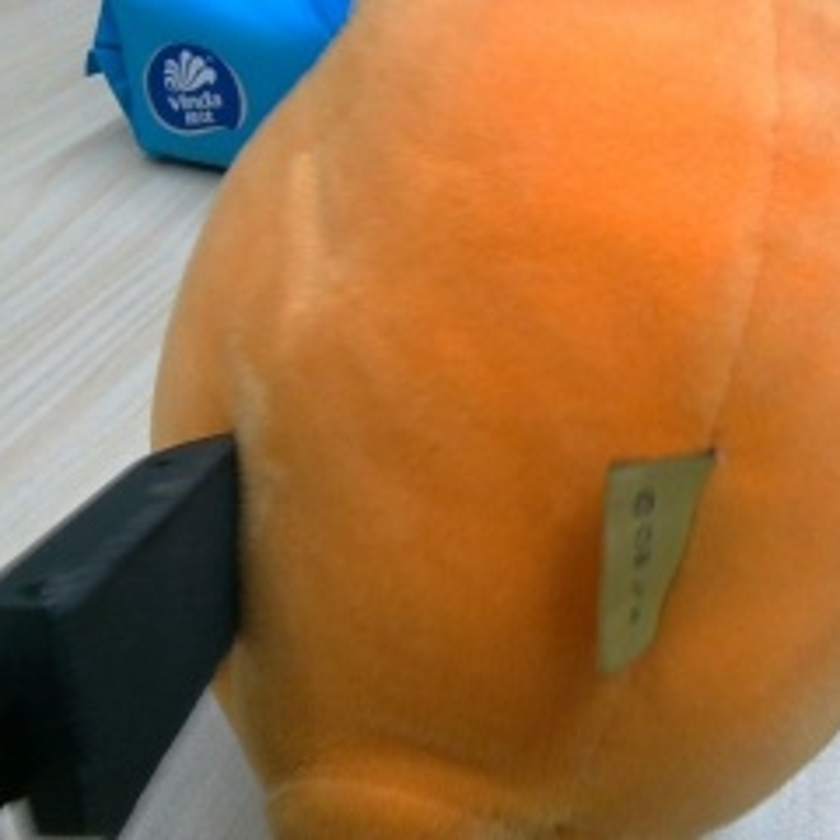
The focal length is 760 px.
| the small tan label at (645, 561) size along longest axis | 18 mm |
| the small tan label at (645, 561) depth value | 65 mm |
